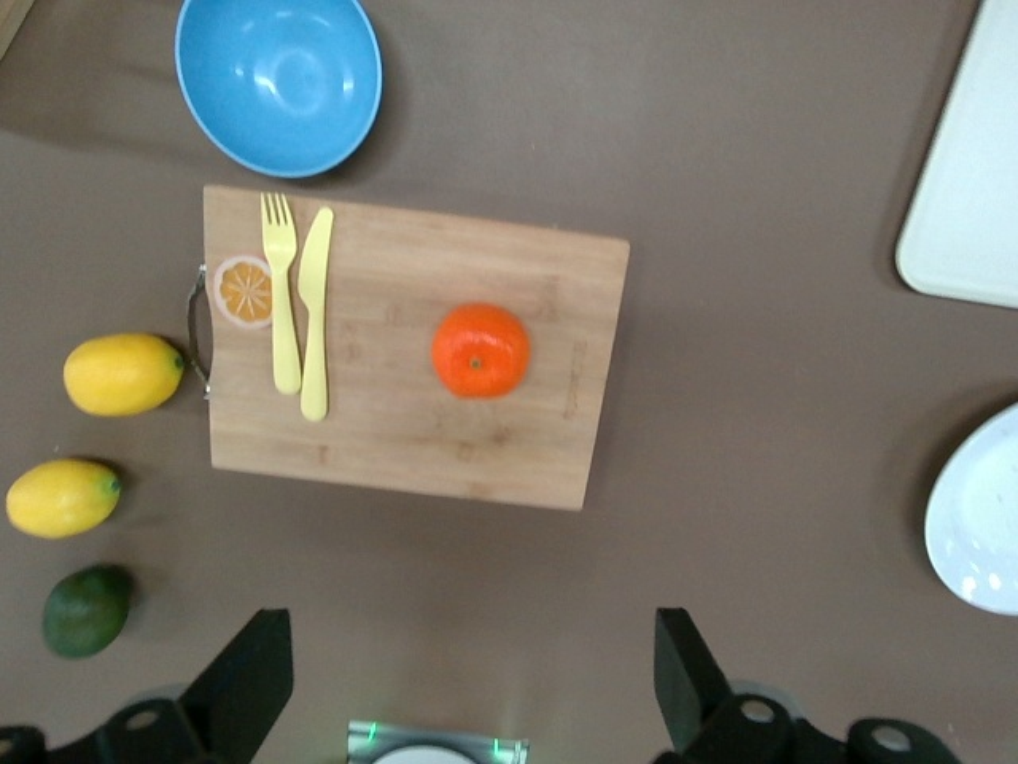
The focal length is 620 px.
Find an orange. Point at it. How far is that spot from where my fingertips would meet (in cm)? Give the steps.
Where the fingertips would meet: at (475, 622), depth: about 16.4 cm
Orange: at (482, 343), depth: about 44.9 cm
Forward = object depth - fingertip depth = 44.9 - 16.4 = 28.5 cm
Right of the fingertips: about -1.3 cm
Down from the fingertips: about -9.6 cm
Distance = sqrt(forward^2 + right^2 + down^2) = sqrt(28.5^2 + (-1.3)^2 + (-9.6)^2) = 30.1 cm
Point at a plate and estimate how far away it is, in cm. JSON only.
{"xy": [974, 500], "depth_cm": 56.0}
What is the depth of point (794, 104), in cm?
46.1
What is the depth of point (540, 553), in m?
0.58
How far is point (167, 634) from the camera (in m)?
0.61
